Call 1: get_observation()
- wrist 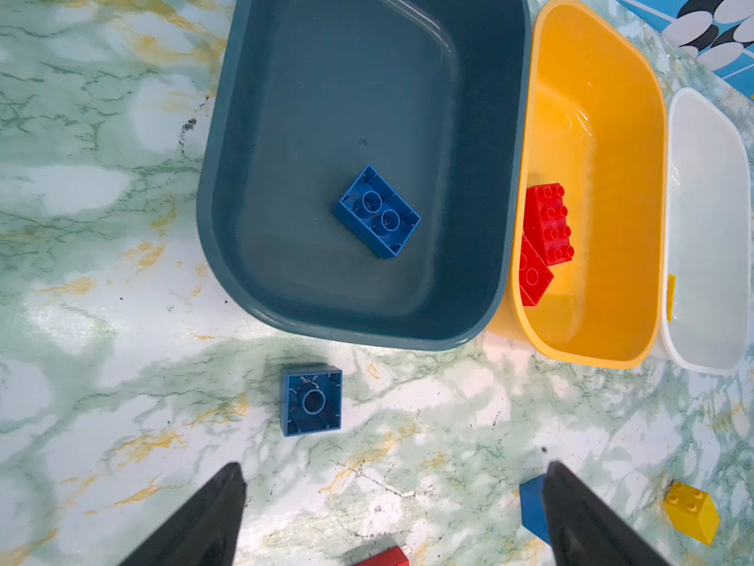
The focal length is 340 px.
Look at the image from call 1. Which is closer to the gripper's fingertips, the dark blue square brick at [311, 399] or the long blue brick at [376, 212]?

dark blue square brick

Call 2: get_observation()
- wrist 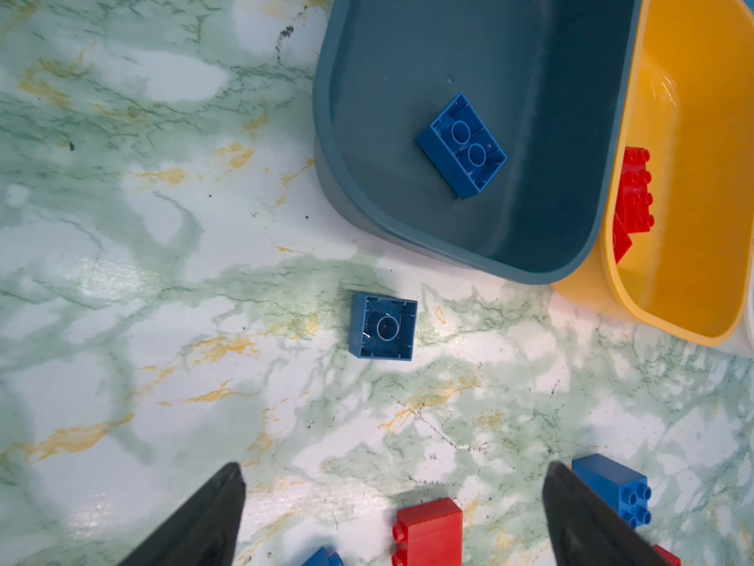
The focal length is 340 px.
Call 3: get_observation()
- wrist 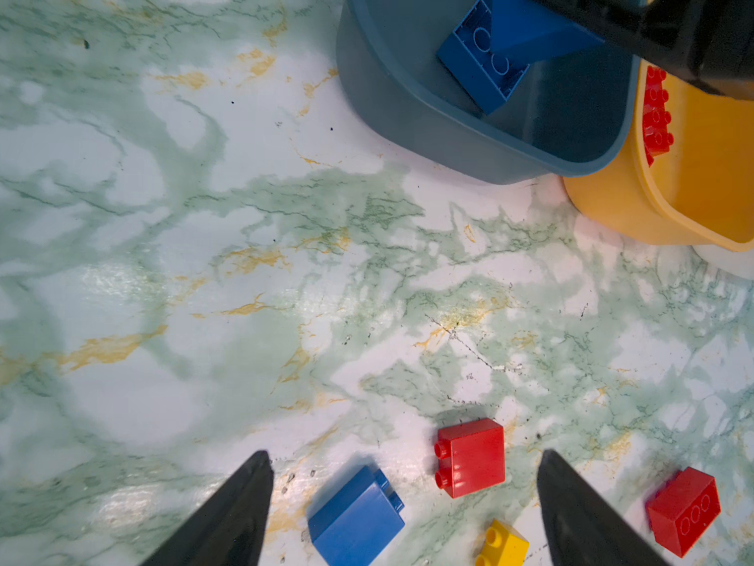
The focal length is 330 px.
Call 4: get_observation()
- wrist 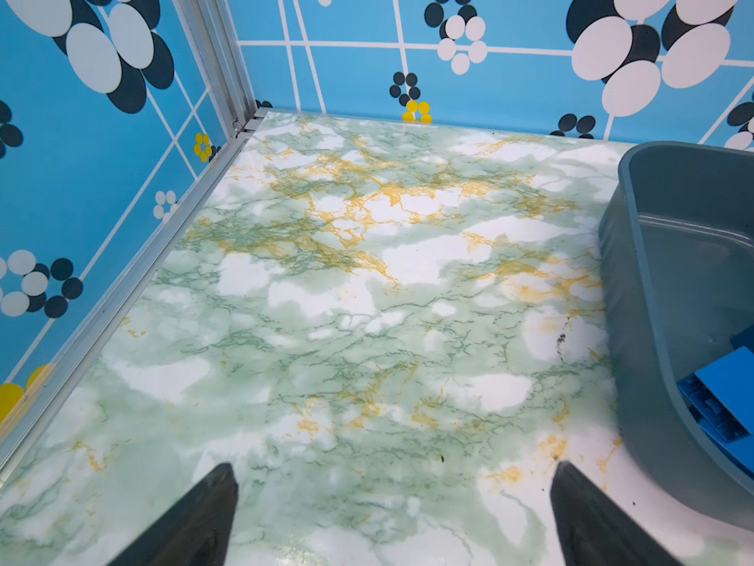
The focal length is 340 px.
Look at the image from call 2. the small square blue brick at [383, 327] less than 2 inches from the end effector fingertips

No

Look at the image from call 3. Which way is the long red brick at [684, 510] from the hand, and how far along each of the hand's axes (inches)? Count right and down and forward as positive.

8.9, 7.5, 3.8

